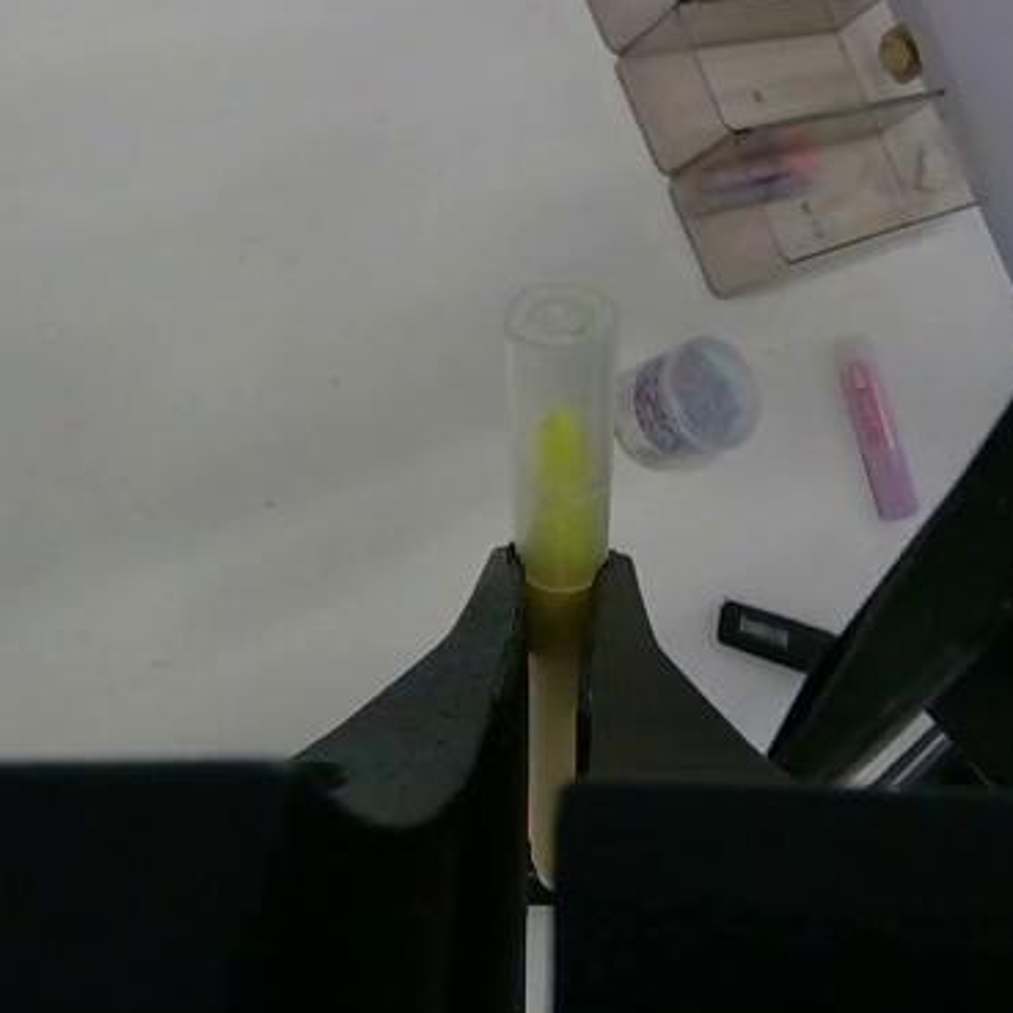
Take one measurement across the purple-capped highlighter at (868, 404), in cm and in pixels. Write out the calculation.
Real span ≈ 11.9 cm
Edges: (850, 340), (900, 518)
Span in the image = √((900 − 850)² + (518 − 340)²) = 185 px
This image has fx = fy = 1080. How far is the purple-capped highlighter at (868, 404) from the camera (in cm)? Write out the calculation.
Depth = focal length × real span / span in the image = 1080 × 11.9 / 185 = 69.5 cm
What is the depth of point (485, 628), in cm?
11.1
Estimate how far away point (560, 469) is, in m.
0.127
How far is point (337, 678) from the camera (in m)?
0.451
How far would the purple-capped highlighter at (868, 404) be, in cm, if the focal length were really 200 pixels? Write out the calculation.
Depth = focal length × real span / span in the image = 200 × 11.9 / 185 = 12.9 cm
